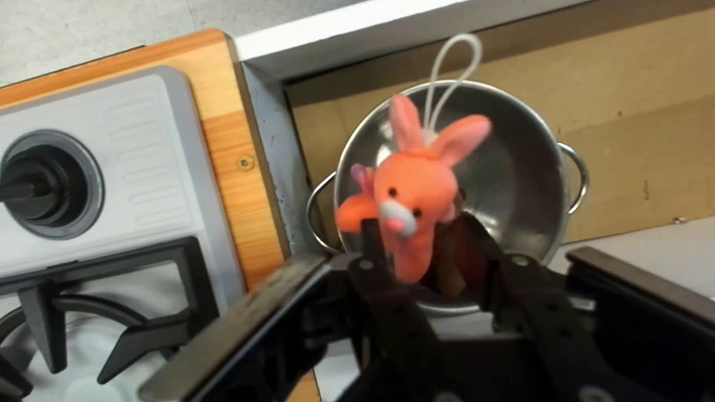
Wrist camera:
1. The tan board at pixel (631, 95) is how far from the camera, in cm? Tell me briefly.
Along the camera's viewing axis, the tan board at pixel (631, 95) is 24.5 cm out.
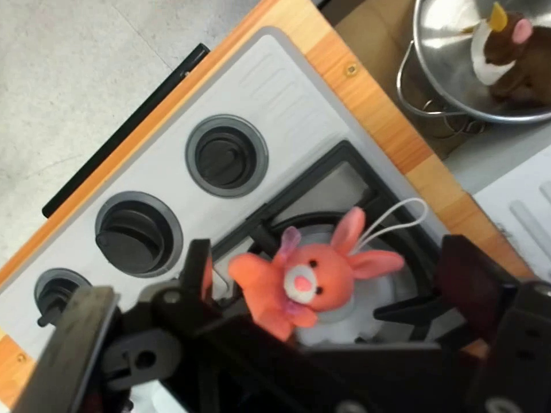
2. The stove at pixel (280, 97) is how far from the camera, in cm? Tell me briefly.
Along the camera's viewing axis, the stove at pixel (280, 97) is 22.9 cm out.
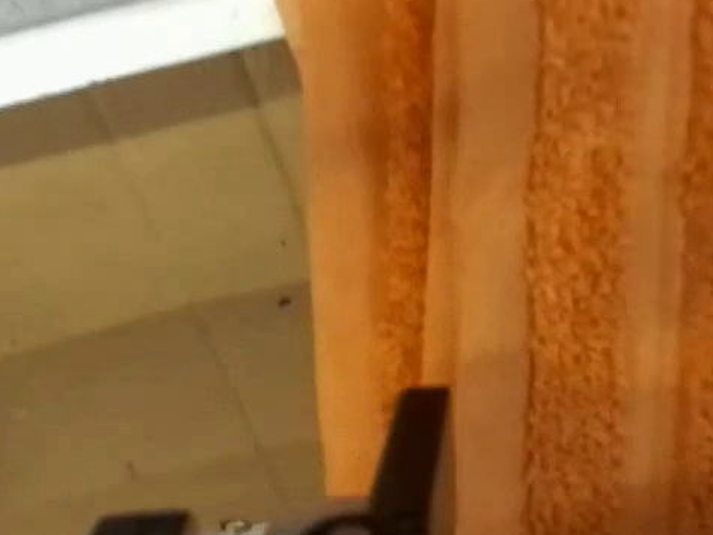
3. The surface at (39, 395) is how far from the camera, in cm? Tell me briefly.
Along the camera's viewing axis, the surface at (39, 395) is 32.9 cm out.
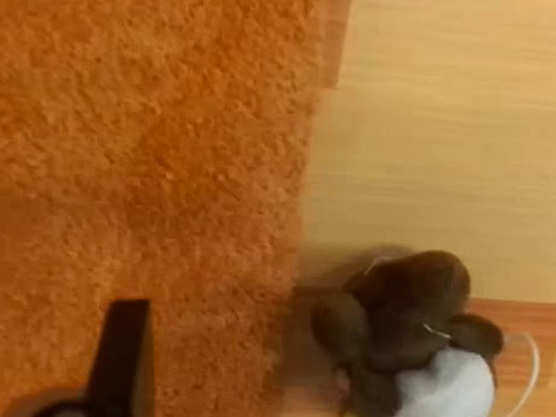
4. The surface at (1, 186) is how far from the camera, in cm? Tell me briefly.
Along the camera's viewing axis, the surface at (1, 186) is 23.3 cm out.
